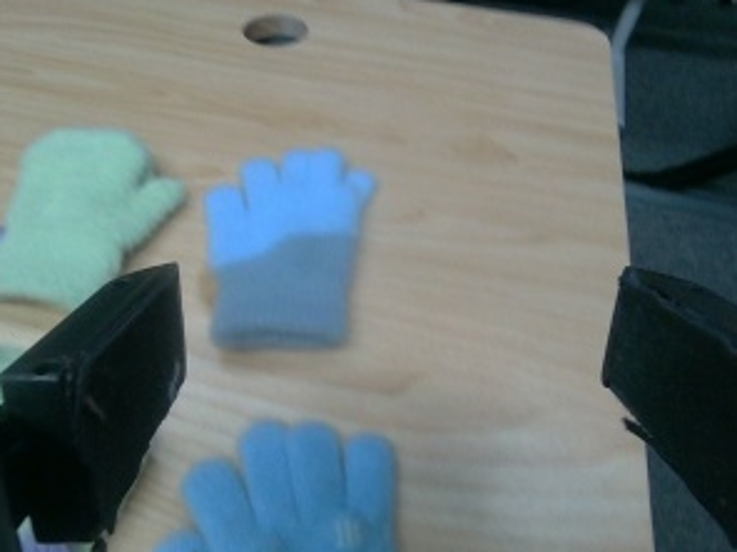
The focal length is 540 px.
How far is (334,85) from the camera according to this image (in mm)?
366

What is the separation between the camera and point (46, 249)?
238 millimetres

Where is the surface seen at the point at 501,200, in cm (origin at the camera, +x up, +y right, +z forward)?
(4.2, 7.4, 30.5)

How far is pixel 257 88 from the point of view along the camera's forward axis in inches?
14.14

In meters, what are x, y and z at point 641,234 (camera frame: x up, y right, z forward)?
(0.086, 0.563, 1.148)

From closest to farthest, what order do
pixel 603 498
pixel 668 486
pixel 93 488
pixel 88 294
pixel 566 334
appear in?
pixel 93 488 → pixel 603 498 → pixel 88 294 → pixel 566 334 → pixel 668 486

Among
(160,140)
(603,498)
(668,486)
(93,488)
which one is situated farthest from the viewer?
(668,486)

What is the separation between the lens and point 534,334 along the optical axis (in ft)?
0.824

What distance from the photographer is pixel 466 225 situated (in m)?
0.291

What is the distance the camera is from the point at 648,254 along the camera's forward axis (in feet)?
3.665

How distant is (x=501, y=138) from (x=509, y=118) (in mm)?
22

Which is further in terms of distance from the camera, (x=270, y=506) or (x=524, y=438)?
(x=524, y=438)

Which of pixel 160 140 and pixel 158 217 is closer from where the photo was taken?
pixel 158 217

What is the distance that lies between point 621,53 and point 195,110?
1514mm

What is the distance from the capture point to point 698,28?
5.688 ft

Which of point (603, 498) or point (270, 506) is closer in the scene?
point (270, 506)

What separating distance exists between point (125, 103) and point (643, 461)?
0.346 metres

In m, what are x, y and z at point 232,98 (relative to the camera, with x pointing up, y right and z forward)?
(0.117, -0.090, 0.351)

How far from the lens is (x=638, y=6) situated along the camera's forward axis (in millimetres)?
1444

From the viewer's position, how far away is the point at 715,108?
4.794 ft

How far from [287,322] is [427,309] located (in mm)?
68

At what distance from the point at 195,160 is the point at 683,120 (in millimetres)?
1466

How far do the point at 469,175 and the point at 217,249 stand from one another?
0.150m
